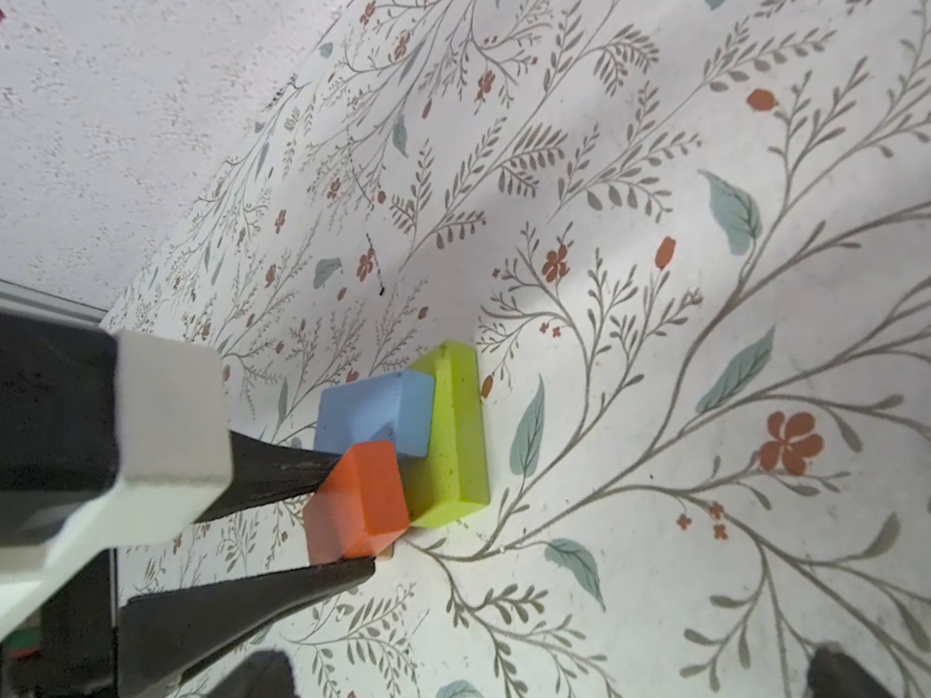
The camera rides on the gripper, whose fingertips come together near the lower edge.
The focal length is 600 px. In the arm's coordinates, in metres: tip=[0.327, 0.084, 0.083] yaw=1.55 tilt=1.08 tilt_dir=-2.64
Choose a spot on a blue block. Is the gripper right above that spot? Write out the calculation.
Blue block: at (375, 410)
Where the gripper would land: (751, 665)
Offset right in the picture ≈ -0.122 m
Offset up in the picture ≈ 0.078 m
Picture right, in the arm's axes = (cos(yaw), sin(yaw)) = (cos(1.55), sin(1.55)) = (0.021, 1.000)
Picture up, in the arm's axes = (-sin(yaw), cos(yaw)) = (-1.000, 0.021)
Move = offset right × picture right + offset up × picture up = -0.122 × (0.021, 1.000) + 0.078 × (-1.000, 0.021) = (-0.081, -0.120) m
New position = tip + move = (0.327, 0.084) + (-0.081, -0.120) = (0.246, -0.036) m
Length of the move = √((-0.081)² + (-0.120)²) = 0.145 m
Lined up (within 0.02 m)? 0.145 ≥ 0.02, so no
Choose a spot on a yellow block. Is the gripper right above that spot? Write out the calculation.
Yellow block: at (447, 488)
Where the gripper would land: (751, 665)
Offset right in the picture ≈ -0.097 m
Offset up in the picture ≈ 0.050 m
Picture right, in the arm's axes = (cos(yaw), sin(yaw)) = (cos(1.55), sin(1.55)) = (0.021, 1.000)
Picture up, in the arm's axes = (-sin(yaw), cos(yaw)) = (-1.000, 0.021)
Move = offset right × picture right + offset up × picture up = -0.097 × (0.021, 1.000) + 0.050 × (-1.000, 0.021) = (-0.052, -0.096) m
New position = tip + move = (0.327, 0.084) + (-0.052, -0.096) = (0.275, -0.012) m
Length of the move = √((-0.052)² + (-0.096)²) = 0.109 m
Lined up (within 0.02 m)? 0.109 ≥ 0.02, so no
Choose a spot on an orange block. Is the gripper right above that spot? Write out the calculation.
Orange block: at (357, 510)
Where the gripper would land: (751, 665)
Offset right in the picture ≈ -0.111 m
Offset up in the picture ≈ 0.042 m
Picture right, in the arm's axes = (cos(yaw), sin(yaw)) = (cos(1.55), sin(1.55)) = (0.021, 1.000)
Picture up, in the arm's axes = (-sin(yaw), cos(yaw)) = (-1.000, 0.021)
Move = offset right × picture right + offset up × picture up = -0.111 × (0.021, 1.000) + 0.042 × (-1.000, 0.021) = (-0.044, -0.110) m
New position = tip + move = (0.327, 0.084) + (-0.044, -0.110) = (0.283, -0.026) m
Length of the move = √((-0.044)² + (-0.110)²) = 0.118 m
Lined up (within 0.02 m)? 0.118 ≥ 0.02, so no
